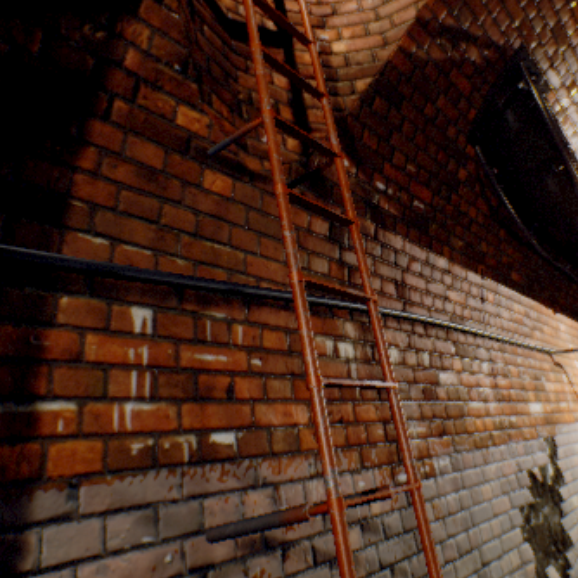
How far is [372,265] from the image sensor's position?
2914 millimetres

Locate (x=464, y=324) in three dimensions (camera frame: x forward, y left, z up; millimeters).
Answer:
(3753, -1227, -236)

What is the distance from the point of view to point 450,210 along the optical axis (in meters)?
3.63

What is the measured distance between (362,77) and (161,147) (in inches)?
50.9

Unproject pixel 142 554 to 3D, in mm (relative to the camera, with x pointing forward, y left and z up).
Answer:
(1583, 358, -668)

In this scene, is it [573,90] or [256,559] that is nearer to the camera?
[256,559]

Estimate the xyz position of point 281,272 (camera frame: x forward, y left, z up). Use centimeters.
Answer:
(233, 2, 8)

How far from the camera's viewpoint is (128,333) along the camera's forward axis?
1.73m

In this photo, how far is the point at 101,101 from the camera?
175 cm

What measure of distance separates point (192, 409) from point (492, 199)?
122 inches

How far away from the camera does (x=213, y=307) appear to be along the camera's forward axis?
2.01 meters

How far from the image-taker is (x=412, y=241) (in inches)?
129

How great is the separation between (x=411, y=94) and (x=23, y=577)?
8.74ft

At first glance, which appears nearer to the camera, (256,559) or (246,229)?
(256,559)

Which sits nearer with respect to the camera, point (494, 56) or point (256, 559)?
point (256, 559)

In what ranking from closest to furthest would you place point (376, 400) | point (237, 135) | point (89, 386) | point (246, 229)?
point (89, 386), point (237, 135), point (246, 229), point (376, 400)

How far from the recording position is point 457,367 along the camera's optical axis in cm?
349

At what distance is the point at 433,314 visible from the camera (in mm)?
3396

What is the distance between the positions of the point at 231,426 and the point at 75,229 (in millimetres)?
794

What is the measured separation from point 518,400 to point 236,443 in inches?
118

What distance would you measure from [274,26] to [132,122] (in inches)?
51.3

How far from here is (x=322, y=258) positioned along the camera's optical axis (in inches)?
101

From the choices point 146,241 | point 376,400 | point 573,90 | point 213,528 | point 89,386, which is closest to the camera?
point 89,386
